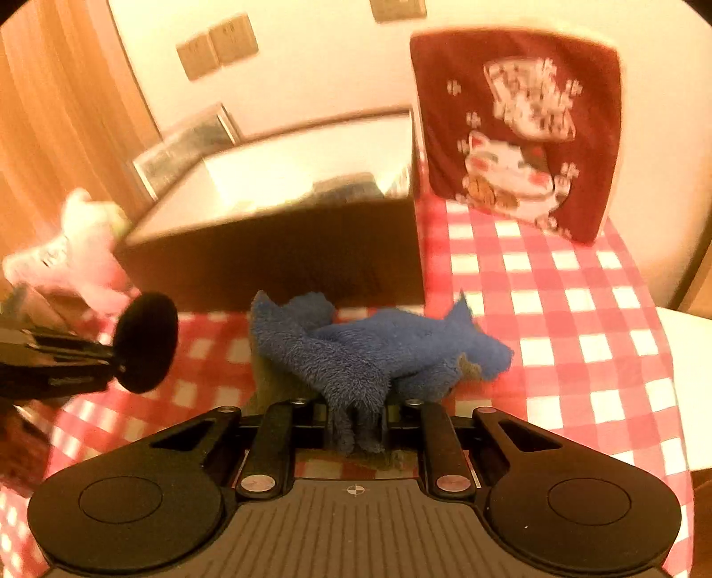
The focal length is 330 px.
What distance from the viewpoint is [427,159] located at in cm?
38.2

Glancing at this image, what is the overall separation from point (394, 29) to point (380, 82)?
0.102 meters

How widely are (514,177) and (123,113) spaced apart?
721 millimetres

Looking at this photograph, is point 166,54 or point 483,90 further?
point 166,54

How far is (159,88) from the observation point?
1.644 feet

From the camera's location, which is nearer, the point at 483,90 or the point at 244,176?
the point at 483,90

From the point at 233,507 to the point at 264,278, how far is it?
0.879 feet

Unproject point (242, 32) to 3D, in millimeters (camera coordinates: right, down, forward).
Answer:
(-200, -487, 412)

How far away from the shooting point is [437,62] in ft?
0.892

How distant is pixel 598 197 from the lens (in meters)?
0.252

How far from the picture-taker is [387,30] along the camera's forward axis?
1.287 feet

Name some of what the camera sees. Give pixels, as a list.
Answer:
- blue fuzzy cloth (378, 351)

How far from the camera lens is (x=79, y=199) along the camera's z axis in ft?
1.288

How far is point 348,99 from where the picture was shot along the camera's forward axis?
19.74 inches

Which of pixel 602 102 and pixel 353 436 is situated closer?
pixel 353 436

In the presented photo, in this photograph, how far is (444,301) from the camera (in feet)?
0.988

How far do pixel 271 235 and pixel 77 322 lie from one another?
461 mm

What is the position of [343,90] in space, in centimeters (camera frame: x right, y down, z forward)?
(-2.0, -37.7, 48.8)
